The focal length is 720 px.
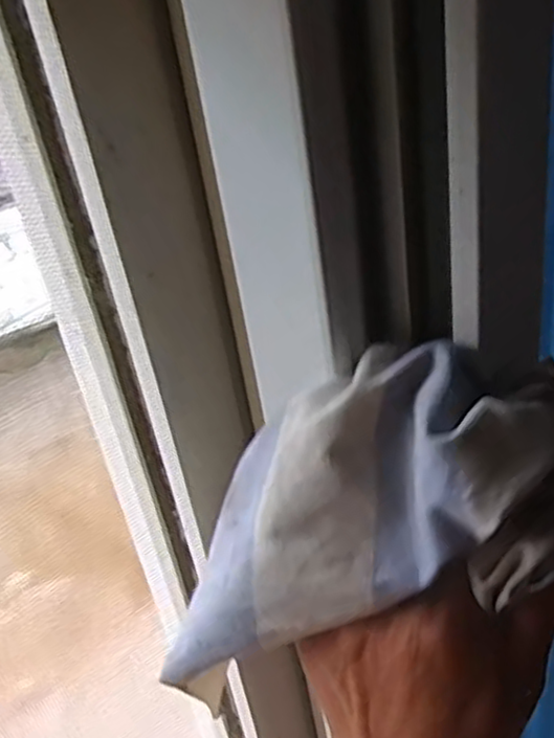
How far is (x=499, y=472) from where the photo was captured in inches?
8.19

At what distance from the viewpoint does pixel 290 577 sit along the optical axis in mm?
235

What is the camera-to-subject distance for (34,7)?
0.849 feet

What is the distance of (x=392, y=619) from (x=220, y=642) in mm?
63

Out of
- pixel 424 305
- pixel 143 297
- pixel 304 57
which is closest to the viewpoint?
pixel 304 57

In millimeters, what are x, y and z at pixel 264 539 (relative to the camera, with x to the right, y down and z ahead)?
(-4, 58, 241)

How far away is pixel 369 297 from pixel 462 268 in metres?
0.03

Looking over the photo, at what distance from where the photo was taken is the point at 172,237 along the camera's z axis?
0.30 m

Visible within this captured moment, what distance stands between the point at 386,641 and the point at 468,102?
16.7cm

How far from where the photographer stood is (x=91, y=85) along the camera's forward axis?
266 millimetres

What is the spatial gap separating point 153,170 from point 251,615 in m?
0.16

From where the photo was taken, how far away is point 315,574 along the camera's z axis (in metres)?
0.23

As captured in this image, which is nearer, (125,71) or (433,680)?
(433,680)

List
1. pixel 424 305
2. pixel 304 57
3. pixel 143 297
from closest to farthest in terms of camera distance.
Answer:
pixel 304 57
pixel 424 305
pixel 143 297

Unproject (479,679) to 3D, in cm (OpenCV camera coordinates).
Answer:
(6.8, 10.5, 22.3)

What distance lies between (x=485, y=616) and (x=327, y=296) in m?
0.12

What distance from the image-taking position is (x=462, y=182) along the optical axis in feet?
0.74

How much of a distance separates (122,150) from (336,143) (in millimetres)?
83

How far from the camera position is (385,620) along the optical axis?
0.761 ft

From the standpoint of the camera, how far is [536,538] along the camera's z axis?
8.51 inches

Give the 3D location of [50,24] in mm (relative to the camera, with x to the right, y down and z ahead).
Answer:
(-65, -99, 257)

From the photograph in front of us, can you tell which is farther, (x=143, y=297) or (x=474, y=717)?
(x=143, y=297)
